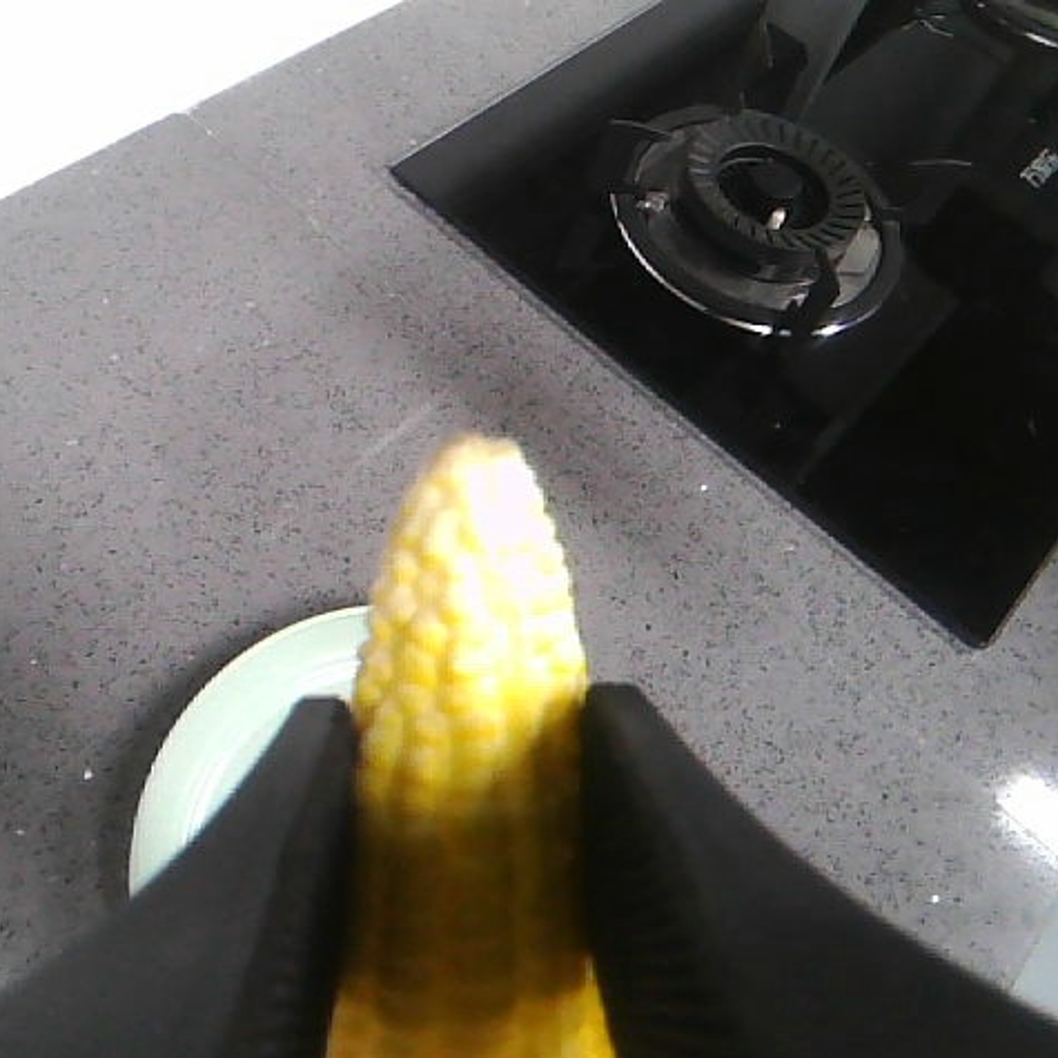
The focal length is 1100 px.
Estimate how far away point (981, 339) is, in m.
0.643
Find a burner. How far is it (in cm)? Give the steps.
Position in the image: (740, 210)
Edge pixels: (615, 217), (897, 228)
Apparent size = sqrt((897 - 615)^2 + (228 - 217)^2) = 282 px
Real size: about 17.4 cm
Distance from the camera = focal length * real size / apparent size = 1100 * 17.4 / 282 = 67.9 cm
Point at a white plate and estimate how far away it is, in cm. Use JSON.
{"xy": [230, 722], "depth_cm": 43.7}
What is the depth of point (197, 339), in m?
0.565
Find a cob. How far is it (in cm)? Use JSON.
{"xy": [468, 956], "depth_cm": 10.1}
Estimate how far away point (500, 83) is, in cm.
71.3
